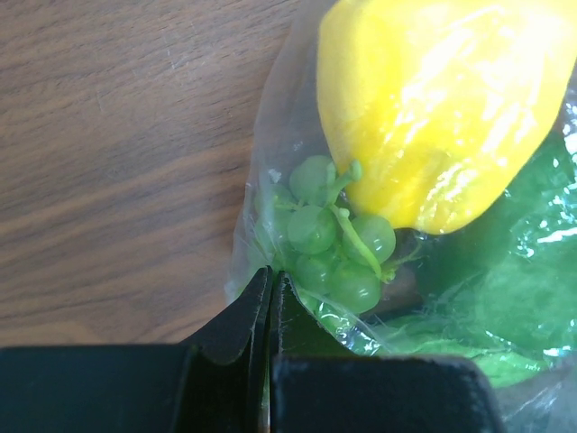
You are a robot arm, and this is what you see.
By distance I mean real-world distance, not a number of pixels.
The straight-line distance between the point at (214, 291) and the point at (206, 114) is 3.7 inches.
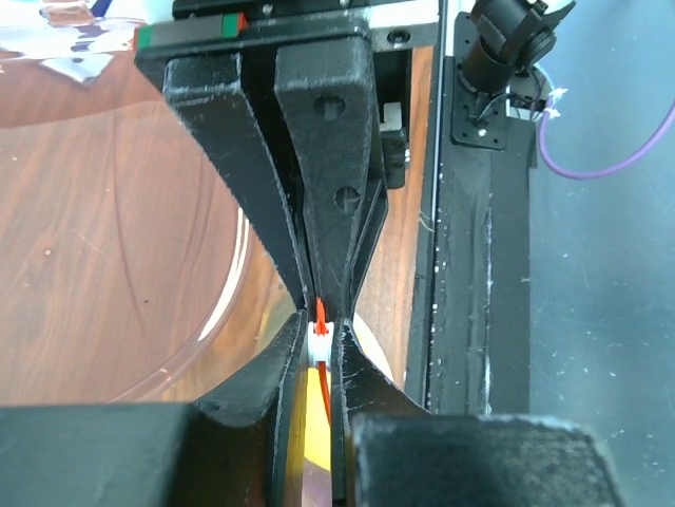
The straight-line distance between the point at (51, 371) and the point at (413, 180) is 16.4 inches.
